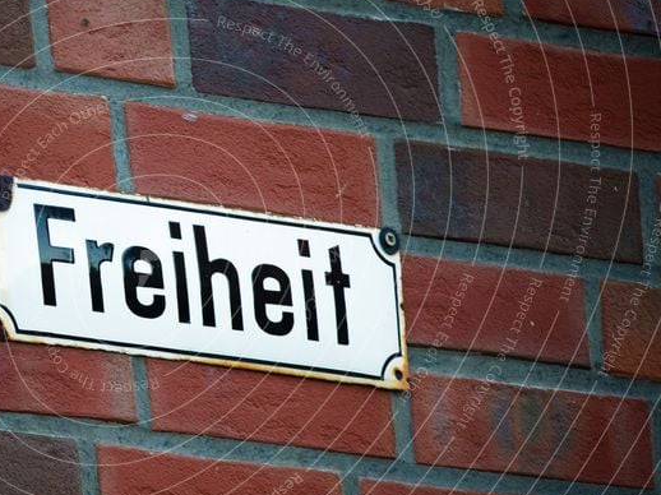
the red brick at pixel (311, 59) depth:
2.182 meters
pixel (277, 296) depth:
2.113 meters
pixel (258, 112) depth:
2.155 meters
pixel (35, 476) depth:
2.006 meters
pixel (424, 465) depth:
2.154 meters
